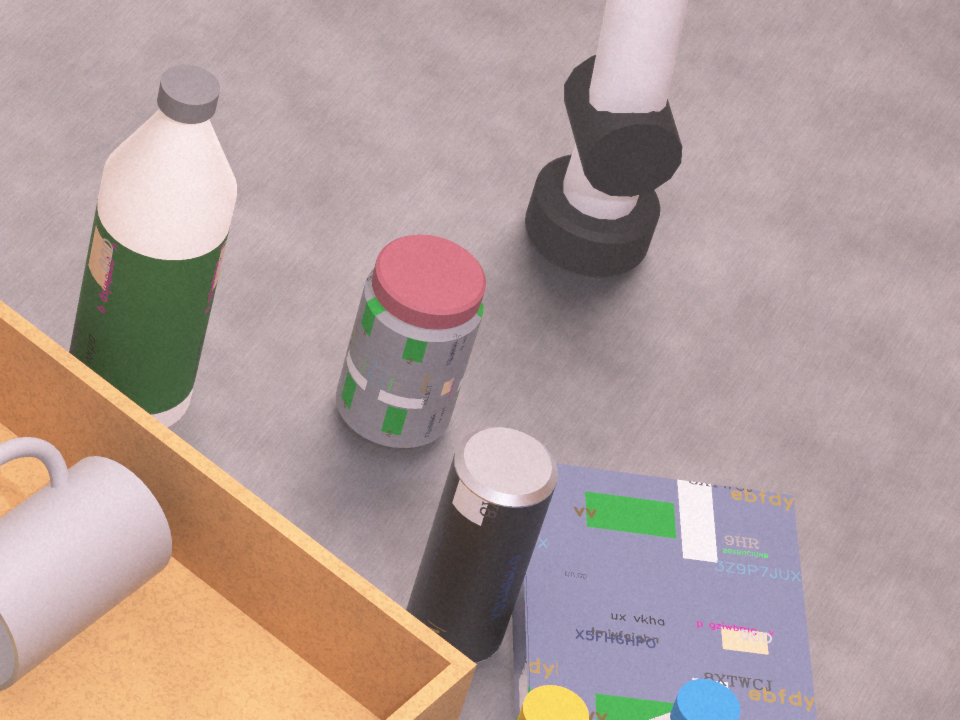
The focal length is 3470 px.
The bottle seen at (158,249) — depth? Use feet.
Answer:
5.8
what is distance of the jar seen at (411,341) to the camera
Use feet.
Answer:
6.0
Work out how far the can seen at (483,538) is from the camera's viewpoint. Use feet.
Answer:
5.7
Find the distance between the bottle seen at (158,249) and the jar seen at (411,341). Use feet.
Answer:
0.5
Not the pixel distance, the real one: how far is the can seen at (483,538) from the spot at (353,252)? Use feet.
Answer:
1.1
What's the range from the camera to the spot at (101,241)? Use feet.
Answer:
5.9
Any idea how far the spot at (101,241) is from the spot at (282,528)? Use feet.
Answer:
0.6
Distance of the spot at (574,393) relative to the spot at (469,632)? Use feet.
Answer:
0.7
